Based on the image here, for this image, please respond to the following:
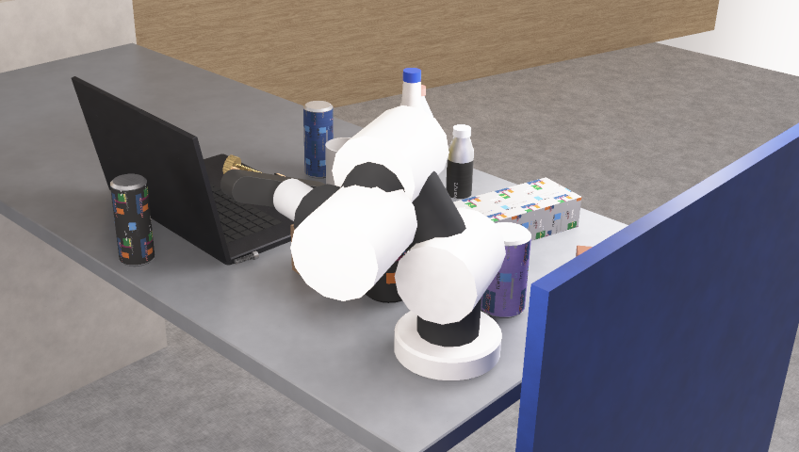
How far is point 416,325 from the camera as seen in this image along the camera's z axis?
1290 millimetres

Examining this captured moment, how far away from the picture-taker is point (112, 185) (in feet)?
4.746

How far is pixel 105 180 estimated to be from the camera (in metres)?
1.778

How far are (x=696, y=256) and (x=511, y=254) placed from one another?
11.34 inches

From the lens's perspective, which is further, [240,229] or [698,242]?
[240,229]

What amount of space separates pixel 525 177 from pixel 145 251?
9.214ft

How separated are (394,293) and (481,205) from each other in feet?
0.853

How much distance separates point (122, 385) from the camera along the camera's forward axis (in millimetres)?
2788

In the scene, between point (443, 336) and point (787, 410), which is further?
point (787, 410)

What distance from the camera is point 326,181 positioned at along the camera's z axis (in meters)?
1.740

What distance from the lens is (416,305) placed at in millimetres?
1228

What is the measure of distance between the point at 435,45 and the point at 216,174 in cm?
340.9

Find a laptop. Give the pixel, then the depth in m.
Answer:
(177, 178), 1.483 m

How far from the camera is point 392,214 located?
1.123 m

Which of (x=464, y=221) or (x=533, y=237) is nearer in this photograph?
(x=464, y=221)

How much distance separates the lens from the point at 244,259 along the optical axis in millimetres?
1512

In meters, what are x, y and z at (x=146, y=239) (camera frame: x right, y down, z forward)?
(-0.380, 0.021, 1.486)

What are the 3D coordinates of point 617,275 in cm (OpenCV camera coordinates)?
(21.6, 4.9, 98.0)
